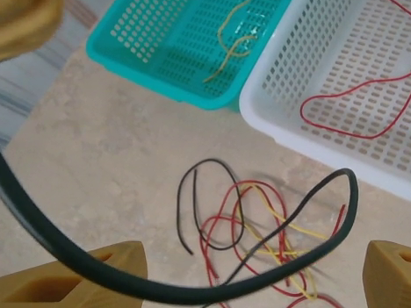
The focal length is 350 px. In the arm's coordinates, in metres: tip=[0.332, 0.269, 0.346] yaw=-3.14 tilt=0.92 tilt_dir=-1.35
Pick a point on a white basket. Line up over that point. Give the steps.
White basket: at (263, 100)
Where the gripper would land: (337, 281)
Offset right in the picture ≈ -0.060 m
Offset up in the picture ≈ 0.191 m
Picture right, in the arm's axes = (cos(yaw), sin(yaw)) = (cos(-3.14), sin(-3.14)) = (-1.000, -0.002)
Picture up, in the arm's axes = (-sin(yaw), cos(yaw)) = (0.002, -1.000)
Move = offset right × picture right + offset up × picture up = -0.060 × (-1.000, -0.002) + 0.191 × (0.002, -1.000) = (0.060, -0.191) m
New position = tip + move = (0.332, 0.269) + (0.060, -0.191) = (0.392, 0.078) m
Length of the move = √(0.060² + (-0.191)²) = 0.200 m
Lined up before moving (within 0.02 m)? 0.200 ≥ 0.02, so no
